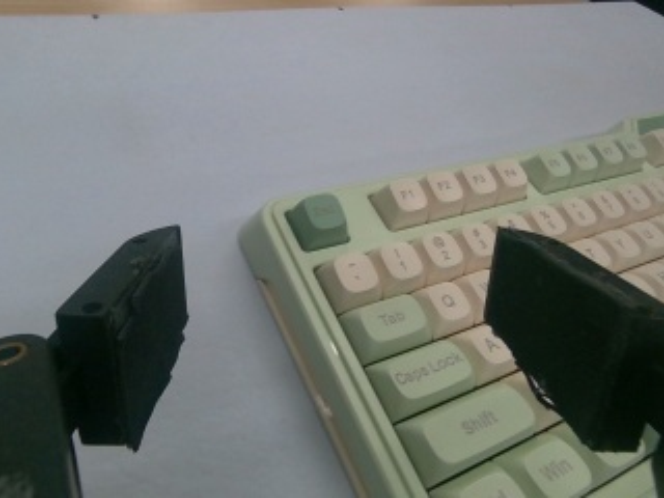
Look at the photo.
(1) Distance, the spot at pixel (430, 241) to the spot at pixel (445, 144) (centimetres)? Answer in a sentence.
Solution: Measured in 3D, the distance from the spot at pixel (430, 241) to the spot at pixel (445, 144) is 13.2 cm.
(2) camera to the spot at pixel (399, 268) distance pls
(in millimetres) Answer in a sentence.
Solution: In this image, the depth of the spot at pixel (399, 268) is roughly 160 mm.
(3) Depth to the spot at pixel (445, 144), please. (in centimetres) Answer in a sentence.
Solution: The distance from the camera to the spot at pixel (445, 144) is 28.3 cm.
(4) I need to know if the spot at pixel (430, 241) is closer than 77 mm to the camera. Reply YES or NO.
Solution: NO
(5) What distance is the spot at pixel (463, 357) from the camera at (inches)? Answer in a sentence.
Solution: The spot at pixel (463, 357) lies at roughly 5.8 in from the camera.
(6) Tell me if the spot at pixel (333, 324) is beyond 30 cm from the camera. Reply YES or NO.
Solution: NO
